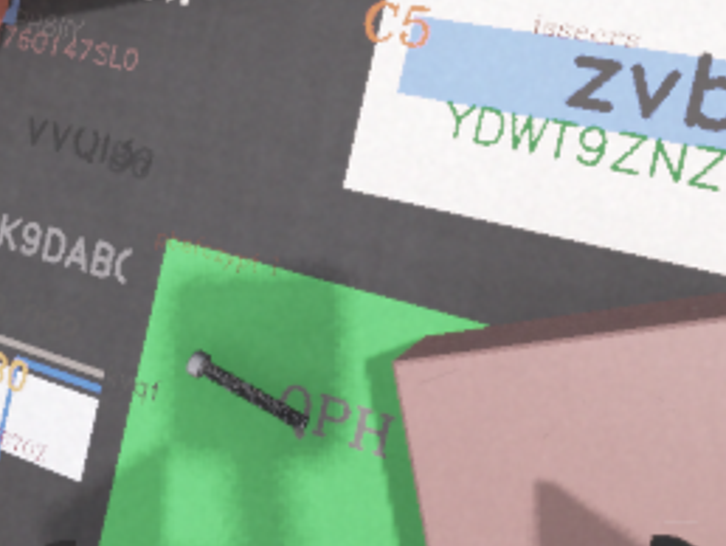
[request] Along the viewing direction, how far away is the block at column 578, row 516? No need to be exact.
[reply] Approx. 0.13 metres
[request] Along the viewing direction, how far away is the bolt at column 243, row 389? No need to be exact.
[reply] Approx. 0.18 metres
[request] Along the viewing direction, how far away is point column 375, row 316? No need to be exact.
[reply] Approx. 0.18 metres
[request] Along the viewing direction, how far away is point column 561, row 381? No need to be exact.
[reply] Approx. 0.13 metres
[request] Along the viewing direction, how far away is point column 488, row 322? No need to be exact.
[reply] Approx. 0.17 metres
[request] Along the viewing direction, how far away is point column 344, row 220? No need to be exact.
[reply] Approx. 0.18 metres
